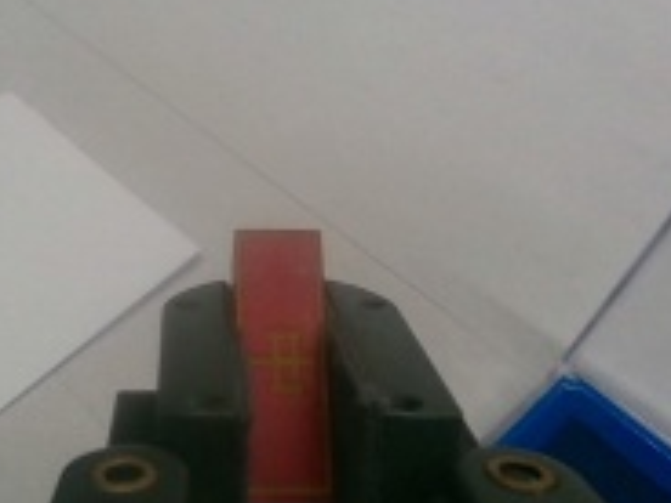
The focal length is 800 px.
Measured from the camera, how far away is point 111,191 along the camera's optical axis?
248 mm

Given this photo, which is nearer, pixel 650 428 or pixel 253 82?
pixel 650 428

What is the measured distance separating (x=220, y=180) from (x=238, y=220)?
0.018 meters

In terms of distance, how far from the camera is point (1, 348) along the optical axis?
0.212 m

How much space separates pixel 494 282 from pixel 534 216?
2.8 cm

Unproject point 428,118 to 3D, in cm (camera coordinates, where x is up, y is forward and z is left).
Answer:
(4.4, 27.4, -2.9)

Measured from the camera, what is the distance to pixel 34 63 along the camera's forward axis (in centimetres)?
28.6

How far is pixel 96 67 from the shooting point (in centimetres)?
28.5

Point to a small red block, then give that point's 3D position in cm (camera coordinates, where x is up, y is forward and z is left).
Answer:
[282,369], at (-1.4, 9.2, 0.6)

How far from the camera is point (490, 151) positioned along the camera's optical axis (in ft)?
0.874

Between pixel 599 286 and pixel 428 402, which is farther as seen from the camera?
pixel 599 286

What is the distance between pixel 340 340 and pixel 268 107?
19.6 cm

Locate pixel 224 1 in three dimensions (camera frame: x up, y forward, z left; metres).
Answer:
(0.096, 0.310, 0.044)

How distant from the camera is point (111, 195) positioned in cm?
24.7

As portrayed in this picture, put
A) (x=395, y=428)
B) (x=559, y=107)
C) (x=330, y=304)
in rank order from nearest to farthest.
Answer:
(x=395, y=428) → (x=330, y=304) → (x=559, y=107)

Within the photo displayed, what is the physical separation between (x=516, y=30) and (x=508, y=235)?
0.095 metres

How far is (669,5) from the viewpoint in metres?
0.314

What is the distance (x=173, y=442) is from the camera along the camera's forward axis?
7.5 centimetres
